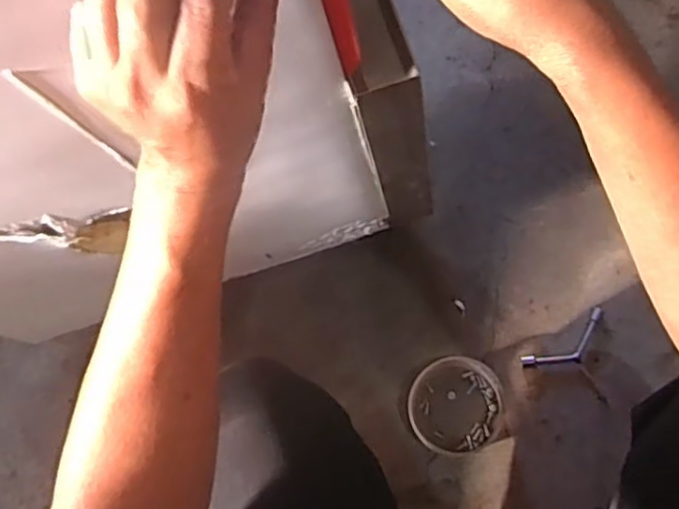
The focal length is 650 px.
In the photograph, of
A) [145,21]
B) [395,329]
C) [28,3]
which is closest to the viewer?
[145,21]

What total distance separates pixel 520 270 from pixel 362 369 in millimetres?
258

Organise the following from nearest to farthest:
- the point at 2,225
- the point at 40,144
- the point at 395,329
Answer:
the point at 40,144
the point at 2,225
the point at 395,329

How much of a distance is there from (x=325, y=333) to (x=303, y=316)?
0.125 feet

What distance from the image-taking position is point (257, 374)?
56.1 centimetres

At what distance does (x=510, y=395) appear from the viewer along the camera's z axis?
0.851m

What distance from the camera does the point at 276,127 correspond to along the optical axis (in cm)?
51.7

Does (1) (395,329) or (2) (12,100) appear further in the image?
(1) (395,329)

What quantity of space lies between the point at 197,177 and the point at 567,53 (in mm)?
210

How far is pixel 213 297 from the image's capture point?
16.05 inches

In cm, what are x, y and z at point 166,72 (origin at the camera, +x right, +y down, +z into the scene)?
(-7.8, -8.4, 31.5)

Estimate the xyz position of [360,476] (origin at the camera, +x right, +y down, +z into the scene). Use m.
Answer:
(0.019, 0.184, 0.550)

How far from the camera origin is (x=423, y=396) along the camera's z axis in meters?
0.867

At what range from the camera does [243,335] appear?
93.2 cm

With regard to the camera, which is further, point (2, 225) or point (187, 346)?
point (2, 225)

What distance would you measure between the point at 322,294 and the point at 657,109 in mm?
685

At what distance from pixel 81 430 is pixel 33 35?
8.83 inches

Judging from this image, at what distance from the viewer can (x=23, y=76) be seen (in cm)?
40.5

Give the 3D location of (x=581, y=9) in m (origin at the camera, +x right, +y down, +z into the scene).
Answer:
(0.105, -0.107, 0.271)

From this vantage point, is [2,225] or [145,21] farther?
[2,225]

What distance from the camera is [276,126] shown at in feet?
1.684

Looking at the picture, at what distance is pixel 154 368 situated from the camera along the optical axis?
396mm

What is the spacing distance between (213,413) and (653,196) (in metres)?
0.295
